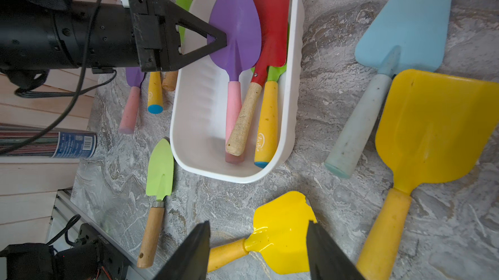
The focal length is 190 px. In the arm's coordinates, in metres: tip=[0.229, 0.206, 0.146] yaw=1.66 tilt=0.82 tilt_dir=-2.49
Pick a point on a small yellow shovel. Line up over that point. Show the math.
Small yellow shovel: pixel (281, 233)
Spot straight below the gripper: (321, 197)
Error right in the picture ~ -0.047 m
Error up in the picture ~ -0.040 m
Picture right, in the arm's axes = (cos(yaw), sin(yaw)) = (cos(1.66), sin(1.66)) = (-0.089, 0.996)
Picture up, in the arm's axes = (-sin(yaw), cos(yaw)) = (-0.996, -0.089)
Move = error right * picture right + error up * picture up = -0.047 * (-0.089, 0.996) + (-0.040) * (-0.996, -0.089) = (0.044, -0.043) m
Goal = tip + move = (0.229, 0.206) + (0.044, -0.043) = (0.273, 0.163) m
Length of the move = sqrt(0.044**2 + (-0.043)**2) = 0.062 m
Lined up before moving (within 0.02 m)? 0.062 >= 0.02, so no
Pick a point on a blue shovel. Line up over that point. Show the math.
Blue shovel: pixel (406, 22)
Spot straight below the gripper: (321, 197)
Error right in the picture ~ 0.095 m
Error up in the picture ~ 0.164 m
Picture right, in the arm's axes = (cos(yaw), sin(yaw)) = (cos(1.66), sin(1.66)) = (-0.089, 0.996)
Picture up, in the arm's axes = (-sin(yaw), cos(yaw)) = (-0.996, -0.089)
Move = error right * picture right + error up * picture up = 0.095 * (-0.089, 0.996) + 0.164 * (-0.996, -0.089) = (-0.172, 0.080) m
Goal = tip + move = (0.229, 0.206) + (-0.172, 0.080) = (0.057, 0.286) m
Length of the move = sqrt((-0.172)**2 + 0.080**2) = 0.190 m
Lined up before moving (within 0.02 m)? 0.190 >= 0.02, so no
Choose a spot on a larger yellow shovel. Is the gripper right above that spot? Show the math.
Larger yellow shovel: pixel (439, 125)
Spot straight below the gripper: (321, 197)
Error right in the picture ~ 0.106 m
Error up in the picture ~ 0.066 m
Picture right, in the arm's axes = (cos(yaw), sin(yaw)) = (cos(1.66), sin(1.66)) = (-0.089, 0.996)
Picture up, in the arm's axes = (-sin(yaw), cos(yaw)) = (-0.996, -0.089)
Move = error right * picture right + error up * picture up = 0.106 * (-0.089, 0.996) + 0.066 * (-0.996, -0.089) = (-0.075, 0.100) m
Goal = tip + move = (0.229, 0.206) + (-0.075, 0.100) = (0.154, 0.306) m
Length of the move = sqrt((-0.075)**2 + 0.100**2) = 0.125 m
Lined up (within 0.02 m)? 0.125 >= 0.02, so no
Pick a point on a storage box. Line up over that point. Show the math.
Storage box: pixel (199, 111)
Spot straight below the gripper: (321, 197)
Error right in the picture ~ -0.166 m
Error up in the picture ~ 0.106 m
Picture right, in the arm's axes = (cos(yaw), sin(yaw)) = (cos(1.66), sin(1.66)) = (-0.089, 0.996)
Picture up, in the arm's axes = (-sin(yaw), cos(yaw)) = (-0.996, -0.089)
Move = error right * picture right + error up * picture up = -0.166 * (-0.089, 0.996) + 0.106 * (-0.996, -0.089) = (-0.091, -0.175) m
Goal = tip + move = (0.229, 0.206) + (-0.091, -0.175) = (0.138, 0.031) m
Length of the move = sqrt((-0.091)**2 + (-0.175)**2) = 0.197 m
Lined up before moving (within 0.02 m)? 0.197 >= 0.02, so no
